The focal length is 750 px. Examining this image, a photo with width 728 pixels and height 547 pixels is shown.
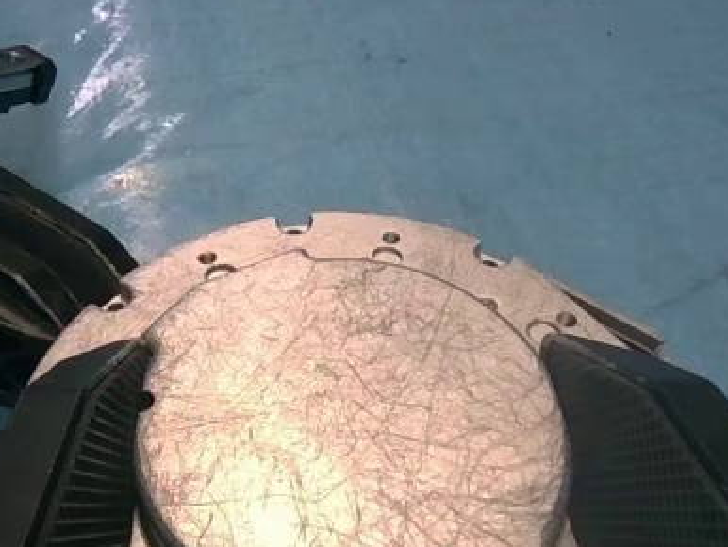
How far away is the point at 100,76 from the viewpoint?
252 mm

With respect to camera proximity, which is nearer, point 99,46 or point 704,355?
point 704,355

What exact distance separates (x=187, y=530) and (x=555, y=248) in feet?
0.512

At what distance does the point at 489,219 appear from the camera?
0.221 m

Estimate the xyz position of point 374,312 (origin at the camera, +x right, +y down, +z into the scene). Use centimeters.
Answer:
(0.1, 0.6, 10.6)

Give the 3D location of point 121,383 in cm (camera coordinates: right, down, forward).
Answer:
(-3.0, 1.4, 8.8)

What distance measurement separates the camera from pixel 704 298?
0.207 metres

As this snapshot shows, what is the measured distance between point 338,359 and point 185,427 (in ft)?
0.073

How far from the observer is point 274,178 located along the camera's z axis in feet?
0.739

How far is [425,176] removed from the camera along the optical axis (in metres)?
0.232

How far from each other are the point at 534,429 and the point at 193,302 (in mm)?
50

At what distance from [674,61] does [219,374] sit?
256 millimetres

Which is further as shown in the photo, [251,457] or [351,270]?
[351,270]

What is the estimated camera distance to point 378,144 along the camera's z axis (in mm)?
242

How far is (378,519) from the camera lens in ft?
0.278

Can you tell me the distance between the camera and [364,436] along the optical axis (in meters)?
0.092

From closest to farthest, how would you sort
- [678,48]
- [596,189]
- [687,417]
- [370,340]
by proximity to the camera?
[687,417] < [370,340] < [596,189] < [678,48]

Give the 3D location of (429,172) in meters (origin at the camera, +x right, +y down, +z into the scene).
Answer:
(0.020, -0.031, 0.234)

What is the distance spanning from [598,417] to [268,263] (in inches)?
1.99

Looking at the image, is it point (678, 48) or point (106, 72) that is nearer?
point (106, 72)

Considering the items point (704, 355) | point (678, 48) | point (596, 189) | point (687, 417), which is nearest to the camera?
point (687, 417)

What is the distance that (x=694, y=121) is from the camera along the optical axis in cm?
26.7

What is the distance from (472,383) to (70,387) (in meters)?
0.051
